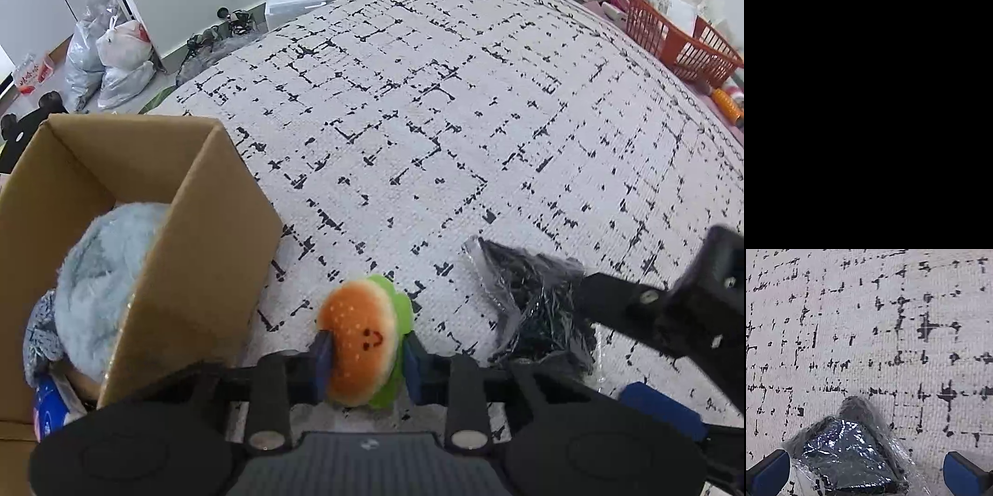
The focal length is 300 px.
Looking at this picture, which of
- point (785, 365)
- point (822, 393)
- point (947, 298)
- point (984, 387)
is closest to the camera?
point (984, 387)

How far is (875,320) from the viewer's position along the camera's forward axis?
0.209 meters

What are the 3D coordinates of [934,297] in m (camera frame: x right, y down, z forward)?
(0.042, -0.048, 0.186)

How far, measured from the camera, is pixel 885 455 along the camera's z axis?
16.5 cm

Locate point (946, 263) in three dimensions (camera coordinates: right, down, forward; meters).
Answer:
(0.051, -0.073, 0.186)

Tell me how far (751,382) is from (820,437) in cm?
14.0

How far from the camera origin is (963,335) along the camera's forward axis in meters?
0.170

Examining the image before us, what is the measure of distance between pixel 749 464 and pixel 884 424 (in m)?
0.150

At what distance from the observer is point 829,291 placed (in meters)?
0.244

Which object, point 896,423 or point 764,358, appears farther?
point 764,358

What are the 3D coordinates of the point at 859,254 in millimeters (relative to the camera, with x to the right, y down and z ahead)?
(-8, -98, 233)

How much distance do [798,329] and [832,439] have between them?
121 millimetres

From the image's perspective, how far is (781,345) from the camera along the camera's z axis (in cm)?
26.3

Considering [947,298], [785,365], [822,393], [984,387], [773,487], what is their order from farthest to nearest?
[785,365], [822,393], [947,298], [984,387], [773,487]

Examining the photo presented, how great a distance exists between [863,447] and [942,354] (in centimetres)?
7.2

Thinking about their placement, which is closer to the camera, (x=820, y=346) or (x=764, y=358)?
(x=820, y=346)

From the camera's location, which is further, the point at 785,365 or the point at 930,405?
the point at 785,365

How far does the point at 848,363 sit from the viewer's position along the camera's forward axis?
0.709 ft

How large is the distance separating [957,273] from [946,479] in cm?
12.6

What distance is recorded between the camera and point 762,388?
268 millimetres

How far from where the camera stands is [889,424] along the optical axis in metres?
0.184

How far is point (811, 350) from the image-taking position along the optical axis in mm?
242

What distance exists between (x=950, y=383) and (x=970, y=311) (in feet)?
0.149
